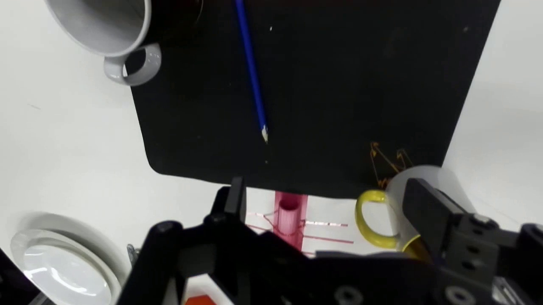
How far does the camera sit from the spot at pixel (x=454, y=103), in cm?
29 cm
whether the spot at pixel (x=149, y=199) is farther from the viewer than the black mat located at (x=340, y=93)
yep
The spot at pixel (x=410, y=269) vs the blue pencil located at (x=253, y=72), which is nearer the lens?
the spot at pixel (x=410, y=269)
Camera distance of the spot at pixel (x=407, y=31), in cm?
27 cm
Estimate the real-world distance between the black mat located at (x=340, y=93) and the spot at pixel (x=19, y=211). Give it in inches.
24 in
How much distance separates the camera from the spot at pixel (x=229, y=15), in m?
0.29 m
